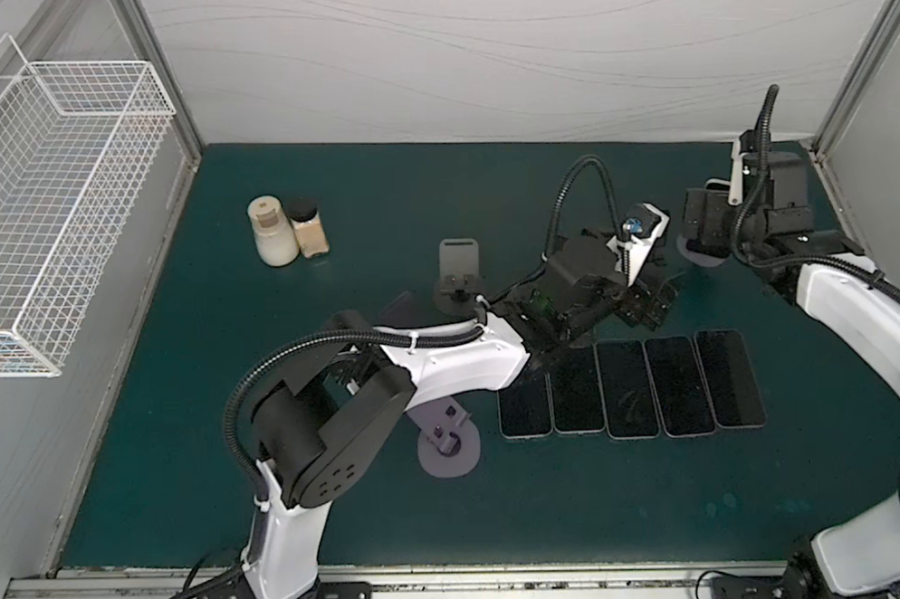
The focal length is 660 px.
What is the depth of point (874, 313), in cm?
55.5
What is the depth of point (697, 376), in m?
0.944
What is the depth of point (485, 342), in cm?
62.2
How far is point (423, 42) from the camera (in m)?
1.109
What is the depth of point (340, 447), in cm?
48.5
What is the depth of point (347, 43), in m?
1.092
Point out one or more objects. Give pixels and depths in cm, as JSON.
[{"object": "phone with cracked screen", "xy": [675, 366], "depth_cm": 95.3}, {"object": "small brown bottle", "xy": [306, 220], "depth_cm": 101.0}, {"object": "cream plastic bottle", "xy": [277, 244], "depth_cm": 105.3}, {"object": "black folding phone stand", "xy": [569, 262], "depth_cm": 67.6}]
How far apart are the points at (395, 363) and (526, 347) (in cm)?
17.0
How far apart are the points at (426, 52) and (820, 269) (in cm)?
72.0
